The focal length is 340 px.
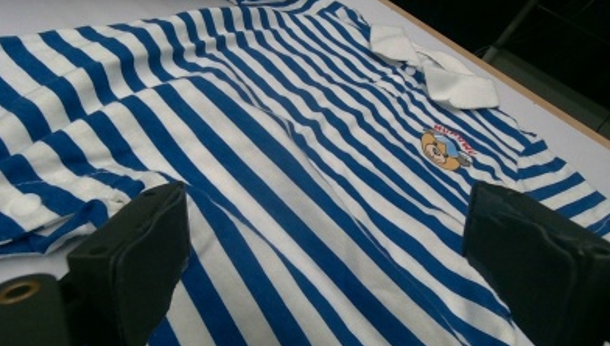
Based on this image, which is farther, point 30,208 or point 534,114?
point 534,114

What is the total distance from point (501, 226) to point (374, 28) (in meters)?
0.29

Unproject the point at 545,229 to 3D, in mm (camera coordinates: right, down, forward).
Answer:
(48, 11, 68)

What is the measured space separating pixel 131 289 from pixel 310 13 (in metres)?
0.32

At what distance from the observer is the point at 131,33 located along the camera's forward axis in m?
0.20

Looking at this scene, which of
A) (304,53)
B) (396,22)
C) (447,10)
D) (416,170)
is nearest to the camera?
(416,170)

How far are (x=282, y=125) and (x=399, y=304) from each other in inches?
4.07

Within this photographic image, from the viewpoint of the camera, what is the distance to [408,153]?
0.23 m

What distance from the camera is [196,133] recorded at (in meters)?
0.17

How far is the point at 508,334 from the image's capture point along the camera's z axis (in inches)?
5.57

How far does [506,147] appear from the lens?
0.27 meters

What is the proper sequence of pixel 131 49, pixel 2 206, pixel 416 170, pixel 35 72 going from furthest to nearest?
pixel 416 170 > pixel 131 49 > pixel 35 72 > pixel 2 206

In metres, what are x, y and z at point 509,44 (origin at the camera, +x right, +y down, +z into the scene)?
(0.893, -0.561, 1.495)

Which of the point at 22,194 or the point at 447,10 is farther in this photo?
the point at 447,10

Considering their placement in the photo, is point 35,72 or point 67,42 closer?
point 35,72

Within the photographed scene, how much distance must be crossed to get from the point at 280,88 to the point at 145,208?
169 mm

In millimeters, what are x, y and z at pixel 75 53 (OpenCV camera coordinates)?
(-123, -64, 177)

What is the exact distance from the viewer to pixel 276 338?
11.7cm

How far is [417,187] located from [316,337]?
0.376ft

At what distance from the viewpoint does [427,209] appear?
18.5cm

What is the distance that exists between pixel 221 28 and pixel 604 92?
5.618ft

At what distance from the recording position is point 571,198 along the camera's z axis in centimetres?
25.2

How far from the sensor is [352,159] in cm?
20.0
